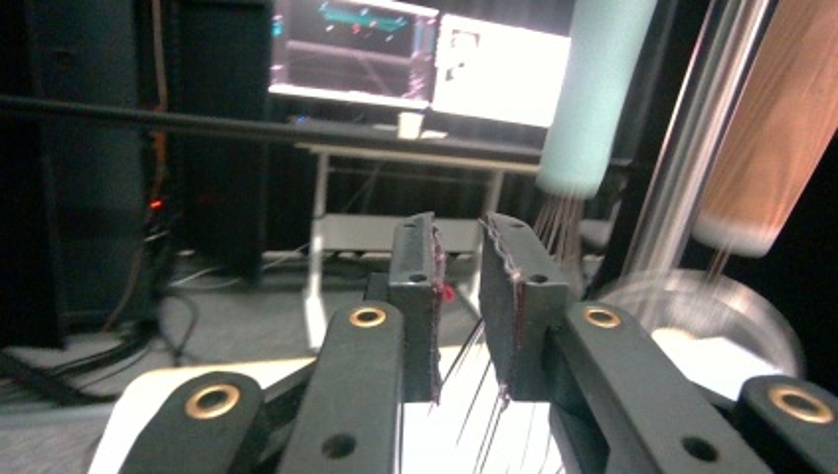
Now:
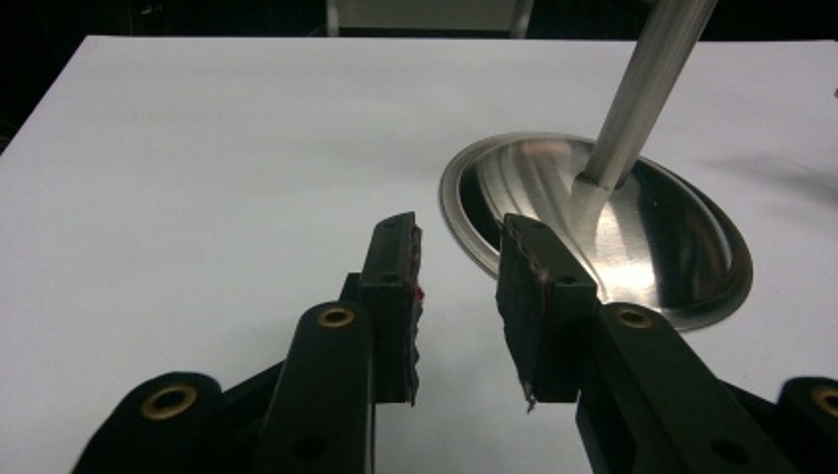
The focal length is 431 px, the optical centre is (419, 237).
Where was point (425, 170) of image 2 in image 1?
out of view
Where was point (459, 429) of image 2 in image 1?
out of view
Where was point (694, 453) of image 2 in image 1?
on the gripper
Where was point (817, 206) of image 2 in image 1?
out of view
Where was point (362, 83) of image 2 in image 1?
hidden
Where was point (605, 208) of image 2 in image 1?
out of view
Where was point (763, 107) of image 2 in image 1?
hidden
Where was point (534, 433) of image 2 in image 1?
out of view
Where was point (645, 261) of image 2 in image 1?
out of view
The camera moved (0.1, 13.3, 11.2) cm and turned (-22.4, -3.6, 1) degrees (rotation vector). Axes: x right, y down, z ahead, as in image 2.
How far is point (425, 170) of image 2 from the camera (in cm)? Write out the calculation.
Same point in image 1: out of view, so can't triangulate
Estimated depth ~ 22.6 cm
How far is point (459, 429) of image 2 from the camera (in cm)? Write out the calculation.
Same point in image 1: out of view, so can't triangulate
Estimated depth ~ 12.6 cm
